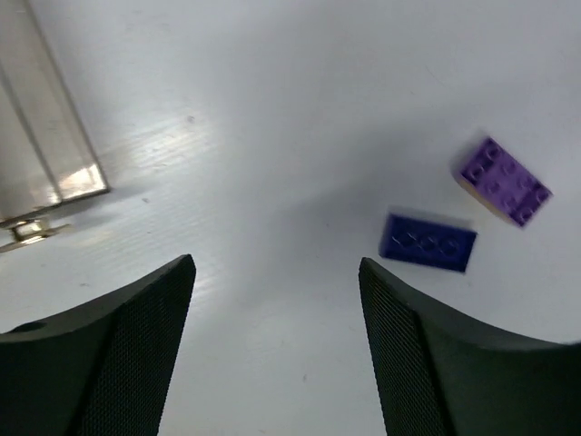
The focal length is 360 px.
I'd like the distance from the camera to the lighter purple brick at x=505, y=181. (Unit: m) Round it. It's 0.23 m away.
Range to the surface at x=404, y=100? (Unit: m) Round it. Estimated at 0.24 m.
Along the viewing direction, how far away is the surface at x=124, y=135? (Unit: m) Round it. About 0.24 m.
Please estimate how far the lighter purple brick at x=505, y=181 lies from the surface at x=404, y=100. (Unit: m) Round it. Best guess: 0.09 m.
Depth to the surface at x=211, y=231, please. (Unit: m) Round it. It's 0.25 m away.
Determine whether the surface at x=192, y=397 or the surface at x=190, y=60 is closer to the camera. The surface at x=190, y=60.
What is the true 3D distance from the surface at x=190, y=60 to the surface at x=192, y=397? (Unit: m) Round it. Around 0.25 m.
